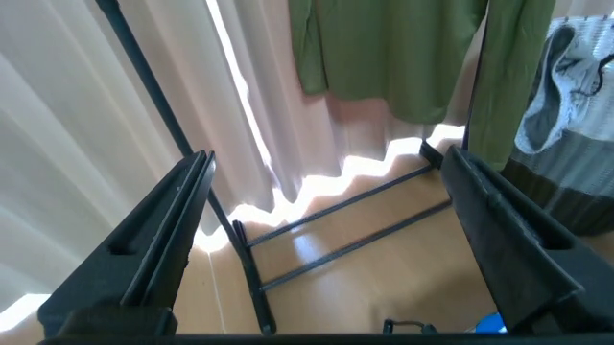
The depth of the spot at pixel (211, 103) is 78.6 centimeters.
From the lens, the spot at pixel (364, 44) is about 67.9 centimeters away.
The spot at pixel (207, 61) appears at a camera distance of 70.5 centimeters.
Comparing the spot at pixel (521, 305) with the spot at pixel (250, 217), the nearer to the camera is the spot at pixel (521, 305).
